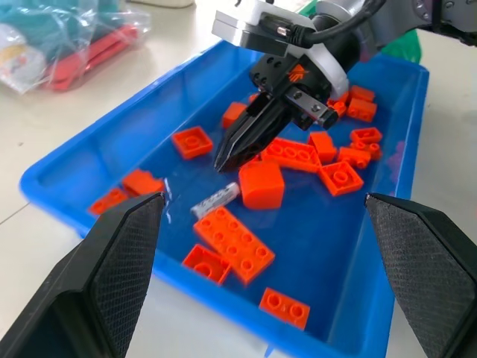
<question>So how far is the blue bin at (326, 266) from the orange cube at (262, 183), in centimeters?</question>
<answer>Approximately 7.9 centimeters.</answer>
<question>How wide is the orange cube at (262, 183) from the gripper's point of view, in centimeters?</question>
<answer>I'd put it at 3.5 centimeters.</answer>
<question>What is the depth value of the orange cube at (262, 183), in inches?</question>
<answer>Estimated at 9.3 inches.</answer>
